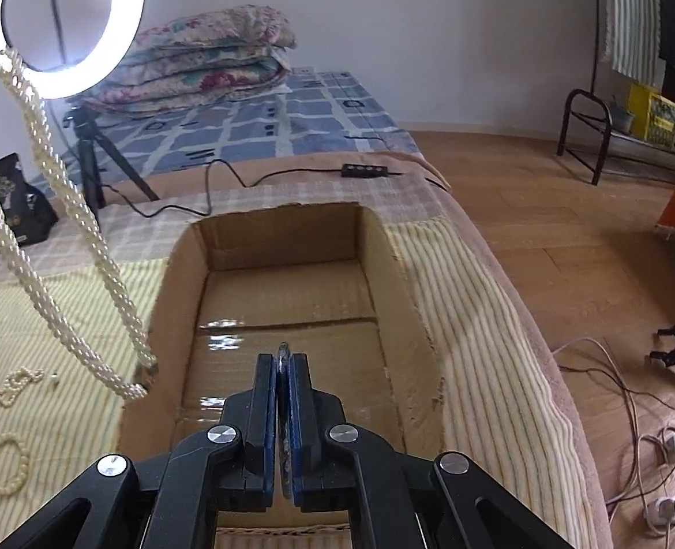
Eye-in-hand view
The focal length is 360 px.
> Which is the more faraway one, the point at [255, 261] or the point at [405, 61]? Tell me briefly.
The more distant is the point at [405, 61].
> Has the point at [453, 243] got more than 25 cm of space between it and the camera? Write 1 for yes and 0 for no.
1
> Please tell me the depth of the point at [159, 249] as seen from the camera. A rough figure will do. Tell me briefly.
38 cm.
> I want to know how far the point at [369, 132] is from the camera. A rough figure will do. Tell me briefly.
It's 72 cm away.
